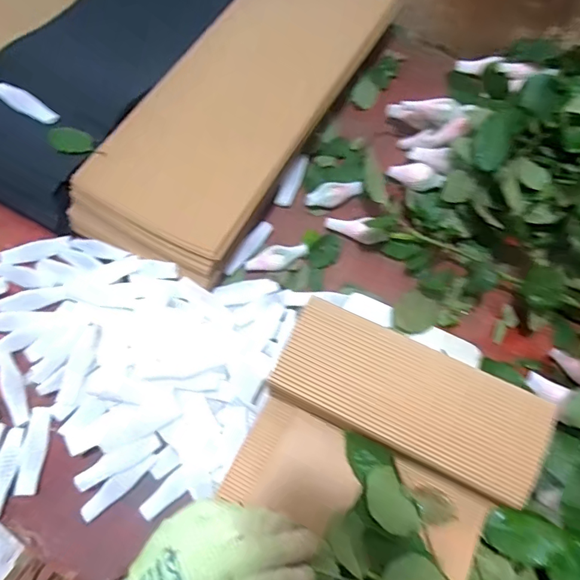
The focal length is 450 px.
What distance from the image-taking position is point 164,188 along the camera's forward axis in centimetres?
60.7

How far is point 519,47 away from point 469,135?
27.2 cm

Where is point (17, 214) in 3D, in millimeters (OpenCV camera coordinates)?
(-379, -105, 624)

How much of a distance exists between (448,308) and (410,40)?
1.650 feet

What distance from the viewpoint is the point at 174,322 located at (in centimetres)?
52.0

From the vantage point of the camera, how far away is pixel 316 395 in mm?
374

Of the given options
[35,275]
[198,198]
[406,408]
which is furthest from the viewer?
[198,198]

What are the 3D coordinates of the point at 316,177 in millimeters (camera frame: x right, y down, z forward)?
(39, -167, 666)

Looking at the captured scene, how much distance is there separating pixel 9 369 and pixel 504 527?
544 millimetres

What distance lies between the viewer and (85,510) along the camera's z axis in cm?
47.2

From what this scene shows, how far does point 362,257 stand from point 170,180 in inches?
11.04

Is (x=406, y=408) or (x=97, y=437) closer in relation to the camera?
(x=406, y=408)

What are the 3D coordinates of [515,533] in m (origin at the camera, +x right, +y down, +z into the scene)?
(0.181, 0.195, 0.360)

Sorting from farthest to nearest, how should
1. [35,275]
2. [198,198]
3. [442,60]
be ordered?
[442,60]
[198,198]
[35,275]

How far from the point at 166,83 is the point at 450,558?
61.1cm

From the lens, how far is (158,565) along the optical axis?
0.980ft

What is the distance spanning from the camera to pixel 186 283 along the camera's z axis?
552 millimetres

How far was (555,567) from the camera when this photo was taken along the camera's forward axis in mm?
352

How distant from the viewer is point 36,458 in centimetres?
49.4

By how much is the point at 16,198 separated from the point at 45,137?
9.5 centimetres

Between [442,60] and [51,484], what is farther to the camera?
[442,60]

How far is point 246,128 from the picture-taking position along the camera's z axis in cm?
65.5

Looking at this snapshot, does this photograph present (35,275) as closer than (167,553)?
No
